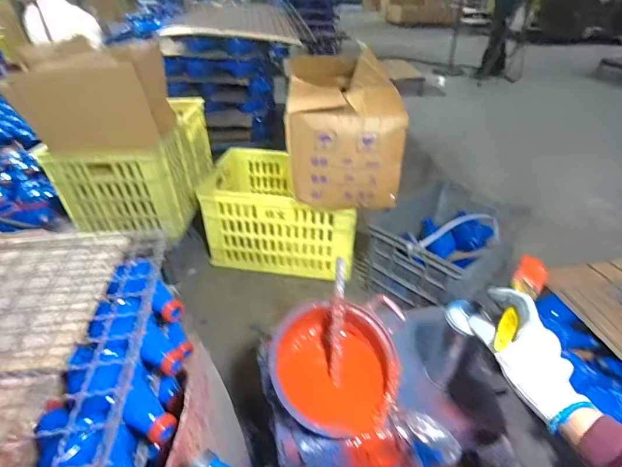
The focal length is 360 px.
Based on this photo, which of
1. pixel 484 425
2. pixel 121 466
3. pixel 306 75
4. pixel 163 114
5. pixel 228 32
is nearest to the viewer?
pixel 121 466

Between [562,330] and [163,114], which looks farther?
[163,114]

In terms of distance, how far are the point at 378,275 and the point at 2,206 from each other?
129.0 cm

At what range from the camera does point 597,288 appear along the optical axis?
927 mm

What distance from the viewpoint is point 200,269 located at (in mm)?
1264

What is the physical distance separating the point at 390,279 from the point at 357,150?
415 millimetres

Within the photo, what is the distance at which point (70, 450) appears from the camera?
324mm

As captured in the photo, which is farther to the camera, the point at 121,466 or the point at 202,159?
the point at 202,159

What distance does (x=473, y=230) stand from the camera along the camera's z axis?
1.14 meters

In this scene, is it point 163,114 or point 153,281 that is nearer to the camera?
point 153,281

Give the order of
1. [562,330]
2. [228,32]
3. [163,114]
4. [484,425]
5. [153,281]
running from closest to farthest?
[153,281]
[484,425]
[562,330]
[163,114]
[228,32]

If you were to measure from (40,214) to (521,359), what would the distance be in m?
1.46

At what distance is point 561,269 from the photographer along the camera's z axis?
3.232 ft

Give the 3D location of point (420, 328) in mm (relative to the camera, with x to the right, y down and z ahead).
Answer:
(231, 200, 747)

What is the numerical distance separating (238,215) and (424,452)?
840mm

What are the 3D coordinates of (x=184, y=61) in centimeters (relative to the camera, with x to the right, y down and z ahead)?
(-57.2, -77.8, 161.0)

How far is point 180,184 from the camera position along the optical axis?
1.22 metres

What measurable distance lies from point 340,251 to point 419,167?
133.4 cm

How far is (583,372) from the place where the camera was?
0.74 metres

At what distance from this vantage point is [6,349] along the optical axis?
41.9 centimetres

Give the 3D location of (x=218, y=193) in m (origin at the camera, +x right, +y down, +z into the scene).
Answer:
(-0.293, -0.127, 1.129)

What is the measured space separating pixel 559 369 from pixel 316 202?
0.70 m

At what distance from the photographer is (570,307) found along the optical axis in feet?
2.87
